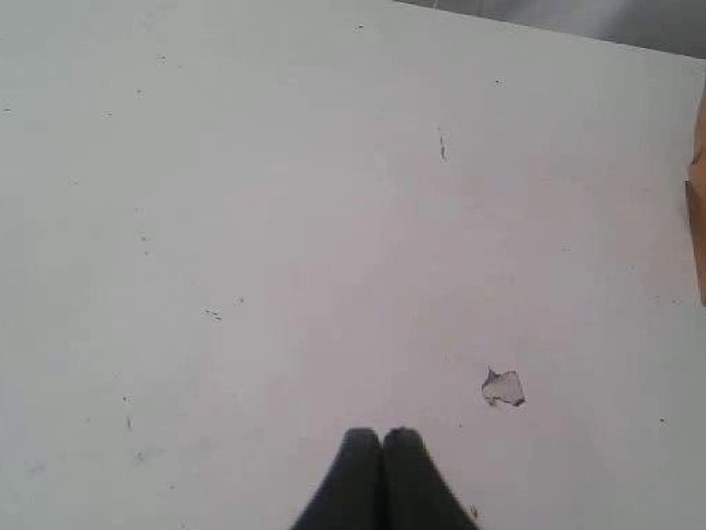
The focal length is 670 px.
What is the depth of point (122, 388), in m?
0.282
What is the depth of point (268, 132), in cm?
44.9
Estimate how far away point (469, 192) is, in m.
0.438
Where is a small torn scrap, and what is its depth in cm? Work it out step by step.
Position in the image: (501, 386)
Endpoints: (482, 387), (520, 387)
Apparent size = 520 − 482 = 38 px
True size ≈ 1.9 cm
Distance = focal length × true size ÷ apparent size = 670 × 1.9 ÷ 38 = 33.5 cm
